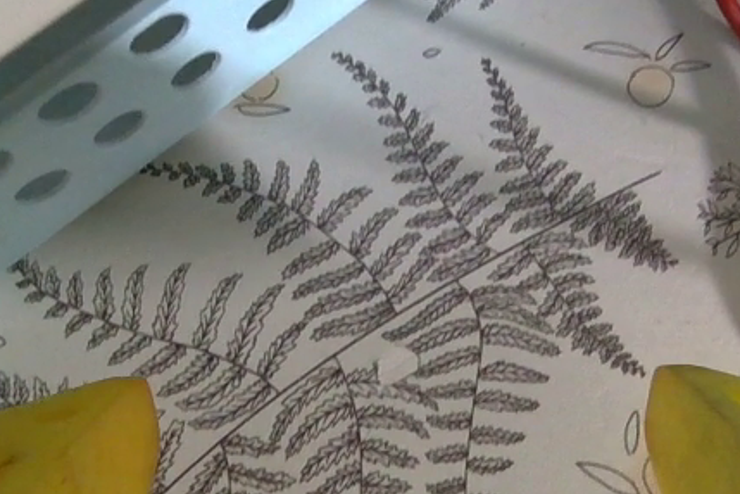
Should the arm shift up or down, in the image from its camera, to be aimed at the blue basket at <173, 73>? up
